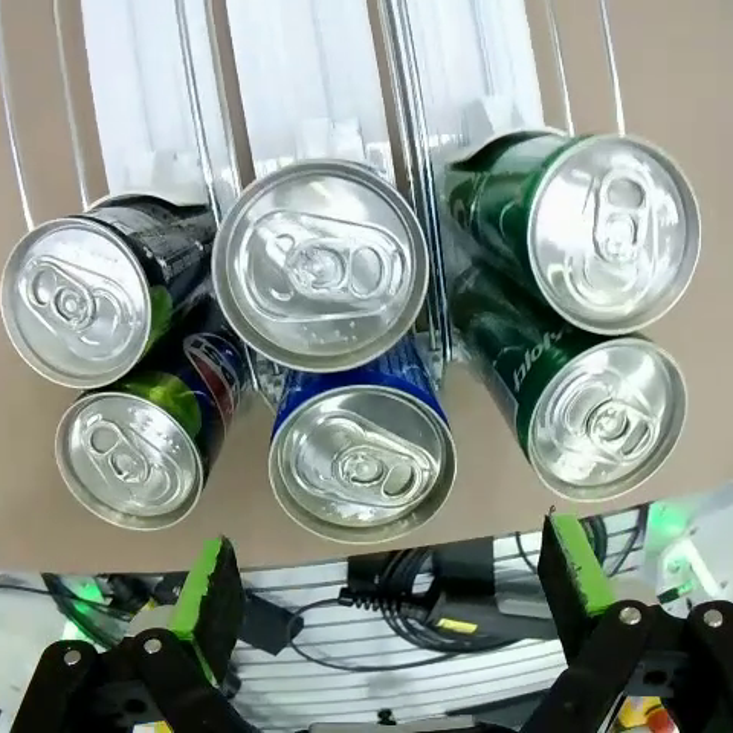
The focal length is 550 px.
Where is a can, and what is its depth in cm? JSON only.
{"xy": [321, 248], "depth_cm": 12.5}
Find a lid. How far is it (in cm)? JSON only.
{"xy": [130, 466], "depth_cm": 16.7}
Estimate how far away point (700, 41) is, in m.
0.22
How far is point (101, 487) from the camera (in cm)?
17.1
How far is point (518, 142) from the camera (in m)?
0.17
